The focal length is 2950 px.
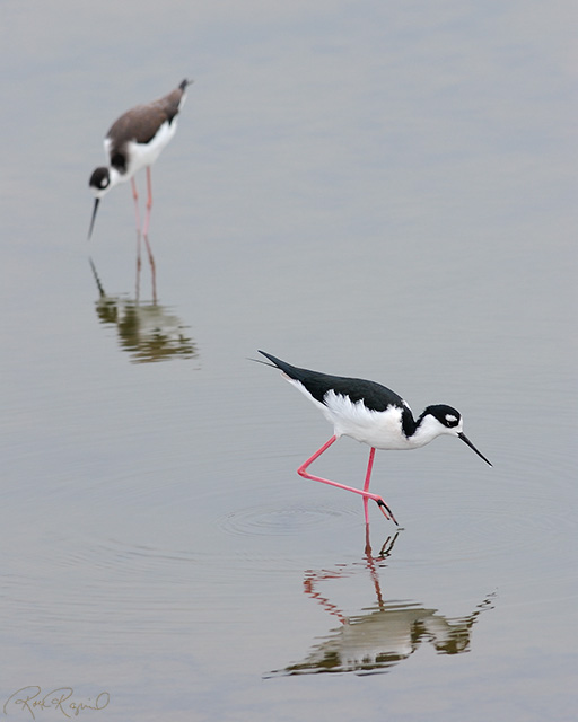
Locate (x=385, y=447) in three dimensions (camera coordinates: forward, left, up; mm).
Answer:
(16234, -532, -476)

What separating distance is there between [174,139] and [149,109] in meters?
2.88

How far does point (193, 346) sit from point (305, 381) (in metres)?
5.15

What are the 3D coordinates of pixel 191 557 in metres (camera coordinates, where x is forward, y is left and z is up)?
(14.39, 0.48, -0.96)

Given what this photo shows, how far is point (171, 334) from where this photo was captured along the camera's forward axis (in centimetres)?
2277

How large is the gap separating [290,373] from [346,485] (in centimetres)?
85

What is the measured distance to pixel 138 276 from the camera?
2647 cm

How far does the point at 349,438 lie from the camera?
18.9 meters

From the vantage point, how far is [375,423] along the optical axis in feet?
52.1

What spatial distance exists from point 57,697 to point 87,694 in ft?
0.40

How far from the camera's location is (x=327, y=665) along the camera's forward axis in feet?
39.9

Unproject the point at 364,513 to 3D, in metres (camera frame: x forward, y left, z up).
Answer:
(15.99, -0.41, -0.83)

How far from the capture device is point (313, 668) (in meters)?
12.1

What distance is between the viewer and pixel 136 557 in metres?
14.4

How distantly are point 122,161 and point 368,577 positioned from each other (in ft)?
57.5

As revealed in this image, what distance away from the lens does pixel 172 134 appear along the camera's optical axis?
32.9 m

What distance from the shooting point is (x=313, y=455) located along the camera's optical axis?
55.2 feet
